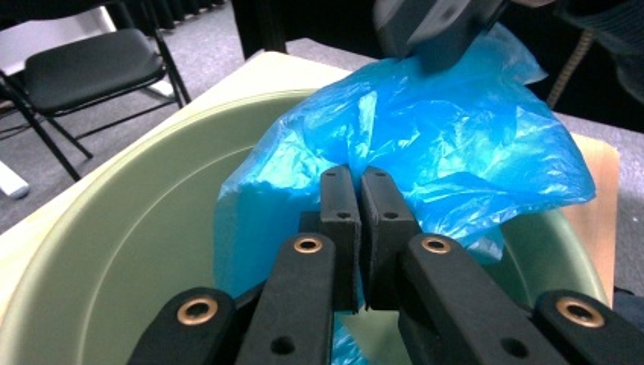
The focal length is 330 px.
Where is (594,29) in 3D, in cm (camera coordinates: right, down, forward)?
(15.3, -8.6, 18.4)

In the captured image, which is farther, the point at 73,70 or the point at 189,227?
the point at 73,70

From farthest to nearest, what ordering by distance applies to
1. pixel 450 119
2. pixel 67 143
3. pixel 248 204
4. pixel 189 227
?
pixel 67 143
pixel 189 227
pixel 450 119
pixel 248 204

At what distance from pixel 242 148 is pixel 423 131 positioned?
0.123 m

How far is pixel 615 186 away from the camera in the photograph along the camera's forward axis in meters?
0.392

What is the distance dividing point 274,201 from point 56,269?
0.102 m

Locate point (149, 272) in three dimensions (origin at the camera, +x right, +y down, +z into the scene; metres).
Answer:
(-0.095, 0.050, 0.181)

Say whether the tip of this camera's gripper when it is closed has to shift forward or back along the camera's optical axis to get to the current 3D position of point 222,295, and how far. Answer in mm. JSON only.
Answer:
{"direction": "back", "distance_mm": 54}

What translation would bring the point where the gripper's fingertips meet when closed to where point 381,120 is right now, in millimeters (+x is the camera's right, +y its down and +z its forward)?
(14, -32, 16)

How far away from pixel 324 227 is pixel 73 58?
130.4 centimetres

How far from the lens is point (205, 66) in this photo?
71.80 inches

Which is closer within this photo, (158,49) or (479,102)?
(479,102)

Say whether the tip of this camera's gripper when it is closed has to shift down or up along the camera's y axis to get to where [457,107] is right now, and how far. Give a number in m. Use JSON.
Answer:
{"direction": "up", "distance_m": 0.038}

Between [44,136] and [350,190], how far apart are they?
1.174 m

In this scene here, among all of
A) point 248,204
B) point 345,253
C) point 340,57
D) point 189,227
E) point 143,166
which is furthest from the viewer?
point 340,57

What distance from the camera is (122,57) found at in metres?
1.028

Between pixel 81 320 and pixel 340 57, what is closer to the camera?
pixel 81 320

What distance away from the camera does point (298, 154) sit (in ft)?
0.380

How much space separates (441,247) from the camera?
7.2 centimetres

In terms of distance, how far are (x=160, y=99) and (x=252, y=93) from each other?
1258mm

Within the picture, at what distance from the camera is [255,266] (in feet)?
0.387

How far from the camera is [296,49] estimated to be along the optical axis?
184.3cm

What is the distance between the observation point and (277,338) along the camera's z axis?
49 millimetres

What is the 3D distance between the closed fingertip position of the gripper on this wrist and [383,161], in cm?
2.0

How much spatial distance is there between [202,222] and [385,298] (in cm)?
15.9

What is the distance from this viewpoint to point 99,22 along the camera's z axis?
153.0 centimetres

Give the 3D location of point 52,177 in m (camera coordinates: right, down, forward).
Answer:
(-1.080, -0.023, 1.310)
